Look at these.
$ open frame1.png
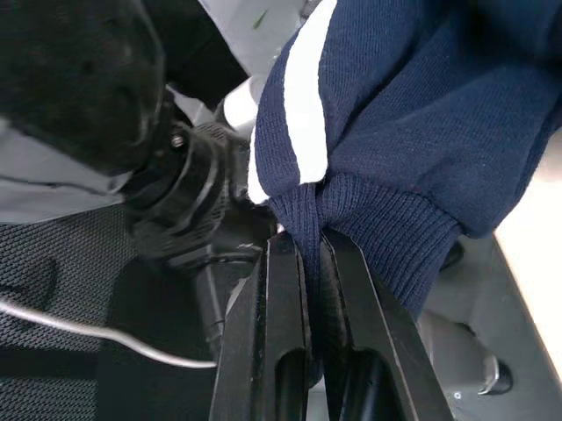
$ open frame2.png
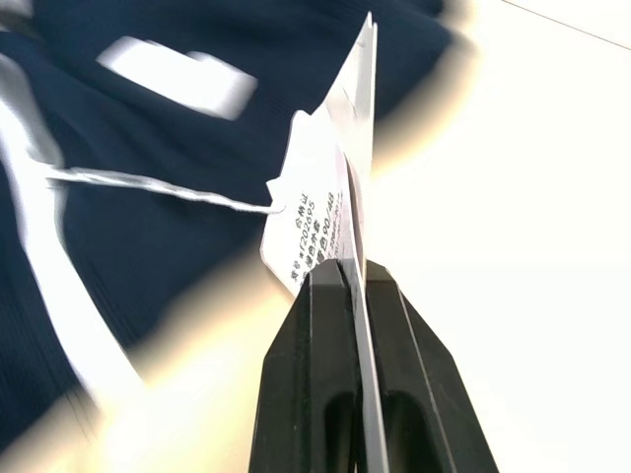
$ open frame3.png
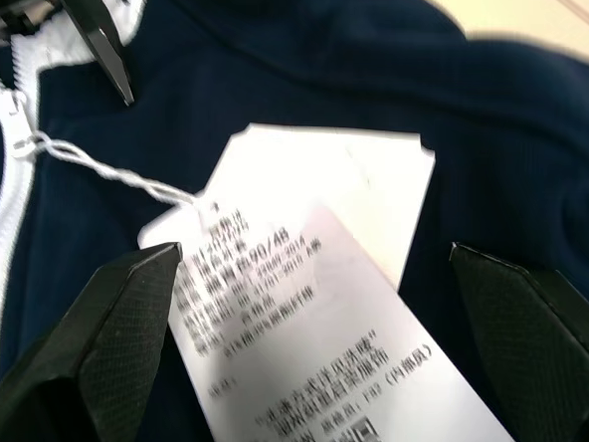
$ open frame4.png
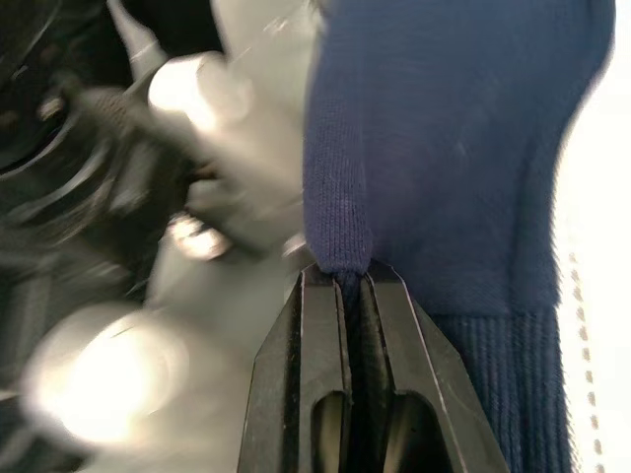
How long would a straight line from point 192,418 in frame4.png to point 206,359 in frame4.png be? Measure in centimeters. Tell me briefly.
My estimate is 3.9 centimeters.
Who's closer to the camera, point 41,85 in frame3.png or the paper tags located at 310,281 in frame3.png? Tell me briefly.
The paper tags located at 310,281 in frame3.png is nearer the lens.
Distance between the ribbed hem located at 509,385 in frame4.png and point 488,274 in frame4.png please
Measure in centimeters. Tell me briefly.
About 2.4 centimeters apart.
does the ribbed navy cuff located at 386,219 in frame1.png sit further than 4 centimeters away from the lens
yes
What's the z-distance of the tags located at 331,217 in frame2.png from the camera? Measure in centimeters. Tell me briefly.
It's roughly 10.5 centimeters from the lens.
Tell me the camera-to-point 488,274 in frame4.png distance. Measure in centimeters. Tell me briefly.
That's 8.9 centimeters.
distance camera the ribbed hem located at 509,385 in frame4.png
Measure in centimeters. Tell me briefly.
It's about 7.7 centimeters away.
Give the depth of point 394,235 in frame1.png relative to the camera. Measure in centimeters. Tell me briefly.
The depth is 9.6 centimeters.
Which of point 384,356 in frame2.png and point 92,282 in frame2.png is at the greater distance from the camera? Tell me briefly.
It would be point 92,282 in frame2.png.
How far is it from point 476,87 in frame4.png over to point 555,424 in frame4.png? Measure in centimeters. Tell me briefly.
Straight line: 8.8 centimeters.
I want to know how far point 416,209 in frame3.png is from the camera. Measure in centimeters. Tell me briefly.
Roughly 10.7 centimeters from the viewpoint.
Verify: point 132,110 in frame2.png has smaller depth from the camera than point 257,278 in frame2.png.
no
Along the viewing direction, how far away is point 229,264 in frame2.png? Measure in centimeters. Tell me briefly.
Looks like 14.9 centimeters.
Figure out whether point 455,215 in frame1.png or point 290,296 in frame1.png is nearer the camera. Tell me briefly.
Point 290,296 in frame1.png is in front.
